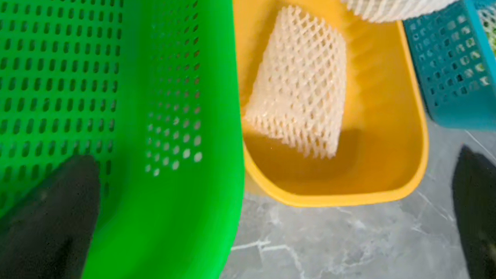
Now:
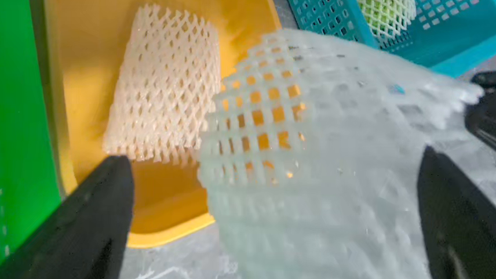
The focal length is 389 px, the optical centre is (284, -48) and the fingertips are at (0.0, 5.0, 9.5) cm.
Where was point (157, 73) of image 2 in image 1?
[295, 64]
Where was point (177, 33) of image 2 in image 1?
[314, 35]
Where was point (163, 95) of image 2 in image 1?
[299, 84]
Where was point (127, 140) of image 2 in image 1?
[266, 113]
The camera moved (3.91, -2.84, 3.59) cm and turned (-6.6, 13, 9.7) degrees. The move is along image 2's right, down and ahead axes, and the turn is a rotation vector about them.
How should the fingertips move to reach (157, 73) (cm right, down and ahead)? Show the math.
Match in image 1: (295, 64)
Lens distortion: small
Corrected for the turn = (295, 64) rotated by (6.6, -13, -9.7) degrees = (222, 22)
Shift in x = 222 − 157 = 65 px
Pixels from centre = 222 − 284 = -62 px
Depth = (focal length × move right − pixels from centre × move ahead) ÷ shift = (389 × 3.91 − (-62) × 3.59) ÷ 65 = (1520.99 − (-222.58)) ÷ 65 = 1743.57 ÷ 65 = 26.8 cm
Right of the camera ≈ -8.7 cm
Down from the camera ≈ 7.8 cm
From the fingertips = (right, down, depth) − fingertips = (-8.7, 7.8, 26.8) − (0.0, 5.0, 9.5) = (-8.7, 2.8, 17.3) cm
Would the fingertips close on that exact spot? no
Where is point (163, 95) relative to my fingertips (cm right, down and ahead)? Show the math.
Match in image 1: (299, 84)
Lens distortion: small
Corrected for the turn = (299, 84) rotated by (6.6, -13, -9.7) degrees = (229, 40)
Shift in x = 229 − 163 = 66 px
Pixels from centre = 229 − 284 = -55 px
Depth = (focal length × move right − pixels from centre × move ahead) ÷ shift = (389 × 3.91 − (-55) × 3.59) ÷ 66 = (1520.99 − (-197.45)) ÷ 66 = 1718.44 ÷ 66 = 26.0 cm
Right of the camera ≈ -8.1 cm
Down from the camera ≈ 8.9 cm
From the fingertips = (right, down, depth) − fingertips = (-8.1, 8.9, 26.0) − (0.0, 5.0, 9.5) = (-8.1, 3.9, 16.5) cm
Would the fingertips close on that exact spot? no
